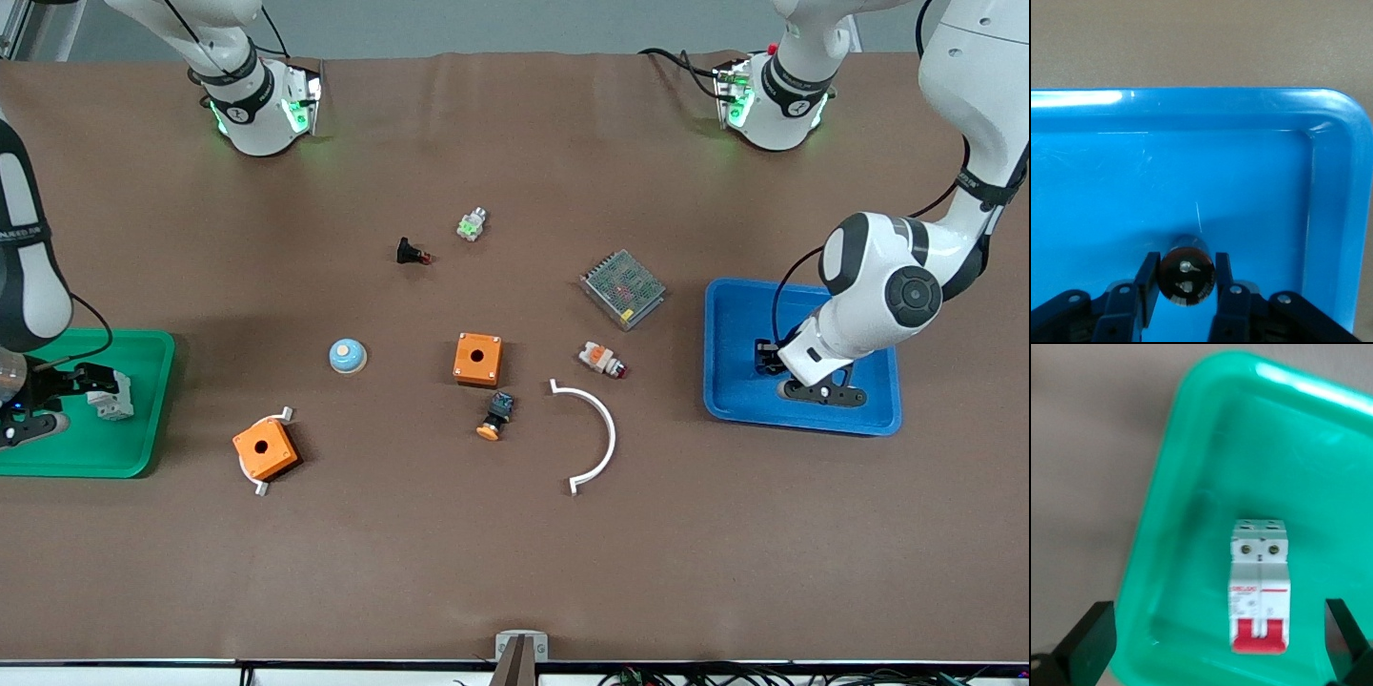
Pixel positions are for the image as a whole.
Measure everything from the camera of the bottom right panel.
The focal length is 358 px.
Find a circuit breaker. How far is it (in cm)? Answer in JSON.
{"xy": [1258, 586], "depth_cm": 20.9}
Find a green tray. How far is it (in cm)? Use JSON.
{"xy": [1223, 420], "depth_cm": 25.1}
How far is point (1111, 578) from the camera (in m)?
0.284
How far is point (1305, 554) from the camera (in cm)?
27.1
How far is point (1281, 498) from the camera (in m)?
0.262
